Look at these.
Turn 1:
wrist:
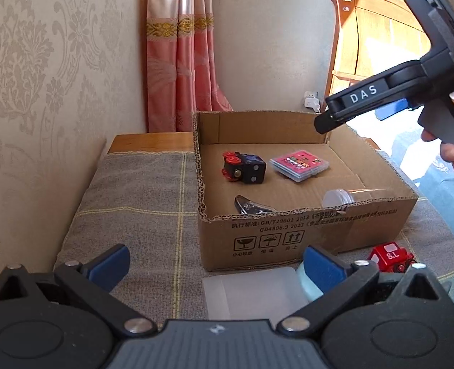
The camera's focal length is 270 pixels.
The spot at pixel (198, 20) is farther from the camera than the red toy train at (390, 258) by 61cm.
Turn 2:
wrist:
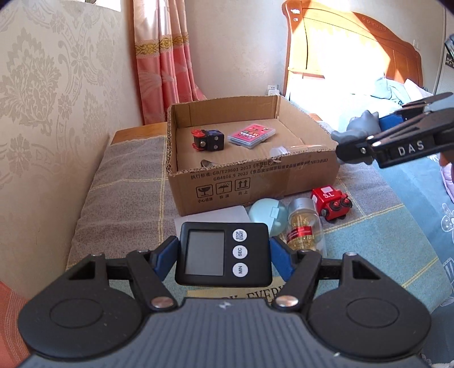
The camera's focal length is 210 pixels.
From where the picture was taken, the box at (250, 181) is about 27cm away.
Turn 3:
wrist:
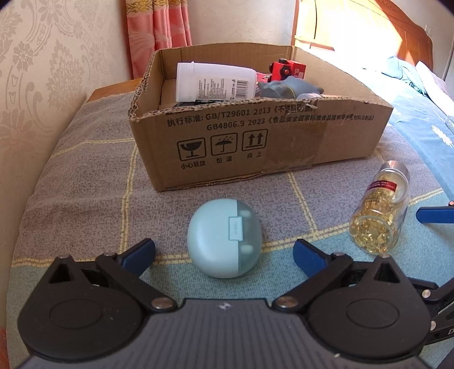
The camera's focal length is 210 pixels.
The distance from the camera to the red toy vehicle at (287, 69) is 24cm.
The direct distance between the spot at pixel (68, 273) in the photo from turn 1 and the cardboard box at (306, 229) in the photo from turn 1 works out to 21cm.
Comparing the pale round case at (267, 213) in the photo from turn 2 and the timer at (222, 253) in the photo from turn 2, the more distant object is the pale round case.
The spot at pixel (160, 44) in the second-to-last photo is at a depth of 68cm.
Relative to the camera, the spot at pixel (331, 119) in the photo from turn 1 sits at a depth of 22cm.
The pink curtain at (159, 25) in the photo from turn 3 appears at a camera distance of 57cm.
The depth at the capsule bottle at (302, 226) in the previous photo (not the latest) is 22cm.
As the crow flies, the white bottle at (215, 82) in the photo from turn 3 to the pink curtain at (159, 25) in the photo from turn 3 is 66cm.
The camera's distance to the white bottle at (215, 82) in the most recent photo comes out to 19cm.
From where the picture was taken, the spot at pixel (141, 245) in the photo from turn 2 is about 26cm away.
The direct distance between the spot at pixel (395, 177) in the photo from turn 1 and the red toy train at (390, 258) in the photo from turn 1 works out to 11cm.
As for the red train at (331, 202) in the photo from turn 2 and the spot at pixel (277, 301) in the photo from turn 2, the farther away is the red train at (331, 202) in the photo from turn 2.
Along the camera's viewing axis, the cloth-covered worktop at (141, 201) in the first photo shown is 34cm out.
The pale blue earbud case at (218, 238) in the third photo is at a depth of 13cm.
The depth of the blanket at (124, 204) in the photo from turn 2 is 29cm.
